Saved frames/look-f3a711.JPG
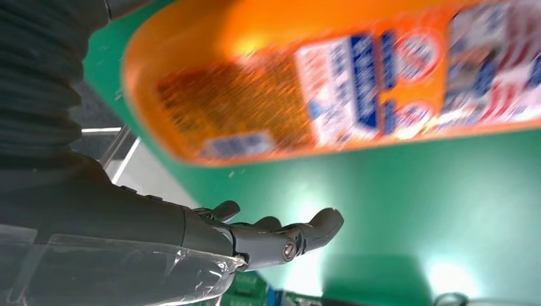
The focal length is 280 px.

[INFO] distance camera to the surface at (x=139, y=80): 11.7cm
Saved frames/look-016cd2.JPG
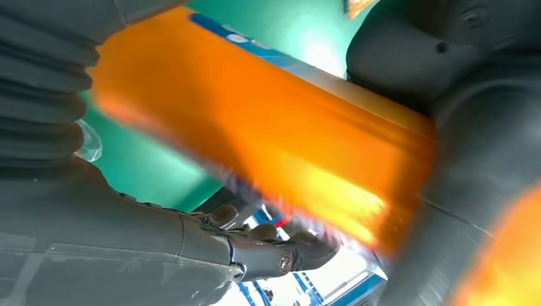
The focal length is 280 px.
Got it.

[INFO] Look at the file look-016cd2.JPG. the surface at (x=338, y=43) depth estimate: 54.1cm
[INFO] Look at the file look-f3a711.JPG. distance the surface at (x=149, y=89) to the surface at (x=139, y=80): 0.6cm
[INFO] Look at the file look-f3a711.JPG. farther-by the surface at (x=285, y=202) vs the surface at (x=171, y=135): 20.9cm
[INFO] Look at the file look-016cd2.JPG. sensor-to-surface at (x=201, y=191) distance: 76.3cm
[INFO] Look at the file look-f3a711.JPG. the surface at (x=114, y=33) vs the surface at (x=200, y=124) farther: The surface at (x=114, y=33)
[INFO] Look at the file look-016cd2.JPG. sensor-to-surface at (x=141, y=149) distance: 45.1cm
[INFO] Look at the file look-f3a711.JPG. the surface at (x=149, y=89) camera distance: 11.7cm
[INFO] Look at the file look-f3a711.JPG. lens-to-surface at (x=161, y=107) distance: 12.1cm
